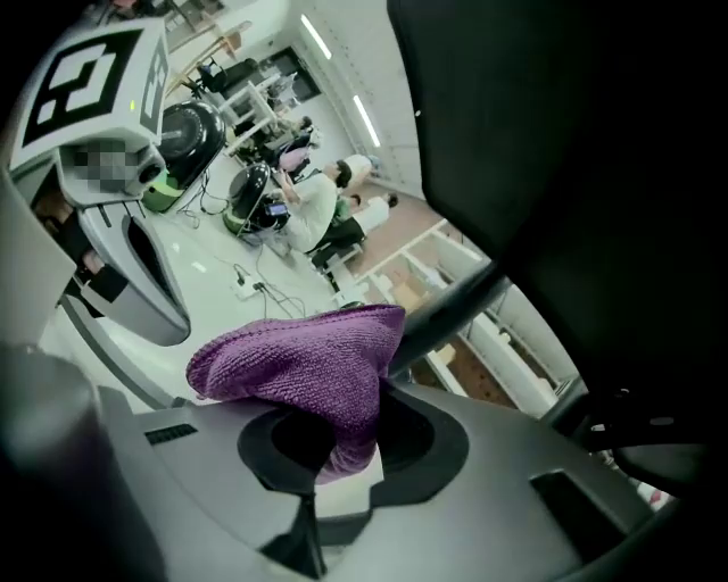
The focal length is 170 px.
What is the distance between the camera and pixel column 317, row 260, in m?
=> 2.401 metres.
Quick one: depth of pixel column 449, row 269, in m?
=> 2.027 metres.
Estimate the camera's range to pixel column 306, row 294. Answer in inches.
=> 58.8 inches.
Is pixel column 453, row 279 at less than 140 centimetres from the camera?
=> No.
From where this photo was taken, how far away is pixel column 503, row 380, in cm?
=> 117.5 centimetres.
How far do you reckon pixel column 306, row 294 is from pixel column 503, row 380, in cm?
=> 195.2 centimetres.
